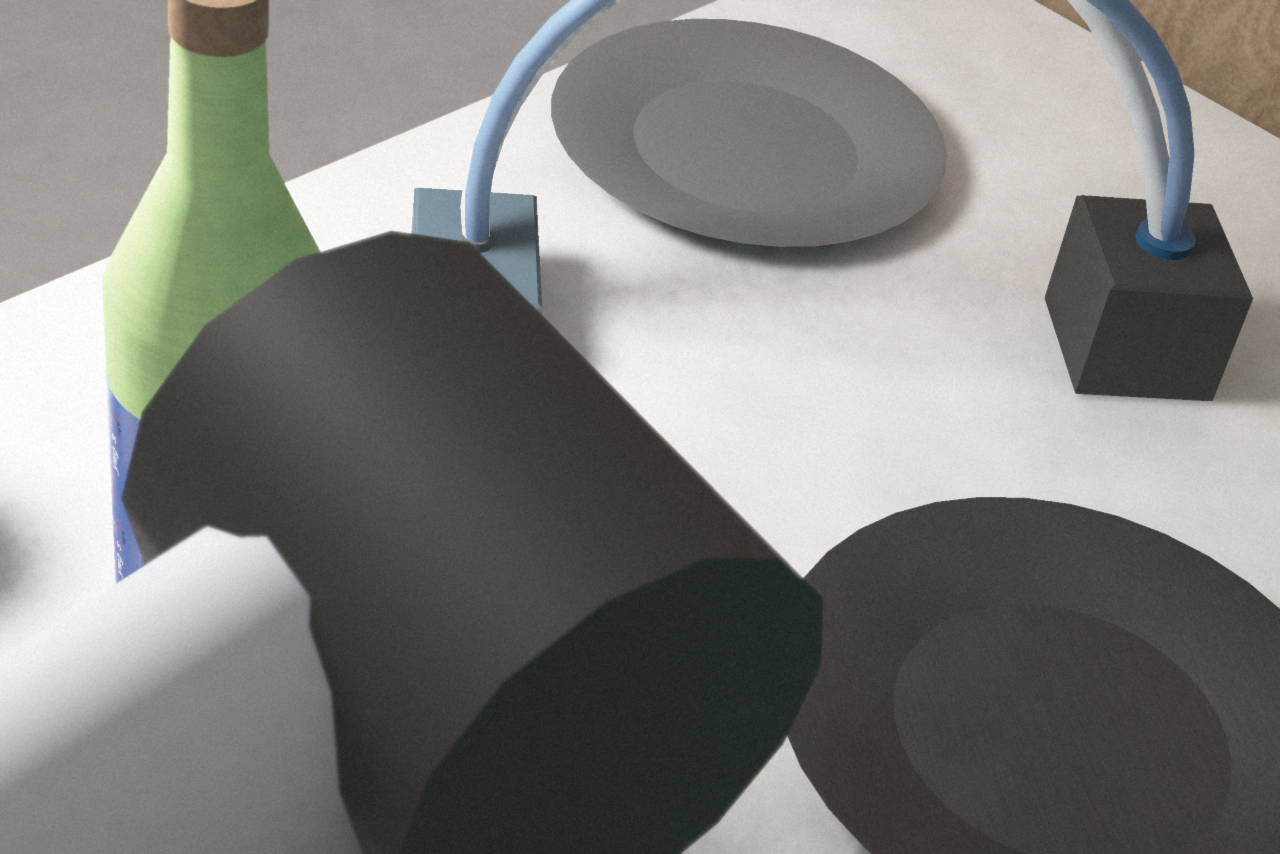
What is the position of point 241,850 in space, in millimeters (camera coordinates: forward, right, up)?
(372, -68, -72)

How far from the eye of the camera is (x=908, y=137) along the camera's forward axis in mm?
1168

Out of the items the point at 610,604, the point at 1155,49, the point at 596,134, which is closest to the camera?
the point at 610,604

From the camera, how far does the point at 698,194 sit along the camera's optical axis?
1119mm

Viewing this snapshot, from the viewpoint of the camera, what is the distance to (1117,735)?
34.48 inches

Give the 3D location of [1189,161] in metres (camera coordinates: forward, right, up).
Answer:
(0.982, 0.247, 0.119)

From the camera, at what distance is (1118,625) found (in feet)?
3.03

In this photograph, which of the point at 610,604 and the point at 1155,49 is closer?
the point at 610,604

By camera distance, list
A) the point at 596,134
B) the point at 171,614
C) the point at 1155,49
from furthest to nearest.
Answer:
1. the point at 596,134
2. the point at 1155,49
3. the point at 171,614

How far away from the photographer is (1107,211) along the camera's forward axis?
104.2 cm

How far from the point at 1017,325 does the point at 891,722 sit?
284mm

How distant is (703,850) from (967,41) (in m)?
0.62

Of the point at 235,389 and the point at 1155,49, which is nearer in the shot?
the point at 235,389

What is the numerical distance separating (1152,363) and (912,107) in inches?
9.13

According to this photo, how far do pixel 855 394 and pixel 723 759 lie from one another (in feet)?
2.03

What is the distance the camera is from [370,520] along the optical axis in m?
0.38

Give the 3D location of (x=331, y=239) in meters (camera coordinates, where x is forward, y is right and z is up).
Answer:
(1.059, -0.149, 0.091)

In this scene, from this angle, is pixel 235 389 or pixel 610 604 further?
pixel 235 389

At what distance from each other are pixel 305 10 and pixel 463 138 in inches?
75.64

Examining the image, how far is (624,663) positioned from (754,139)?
2.685 ft

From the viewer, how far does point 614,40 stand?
1198 mm

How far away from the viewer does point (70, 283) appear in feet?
3.31

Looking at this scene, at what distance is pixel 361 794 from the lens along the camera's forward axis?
1.219ft
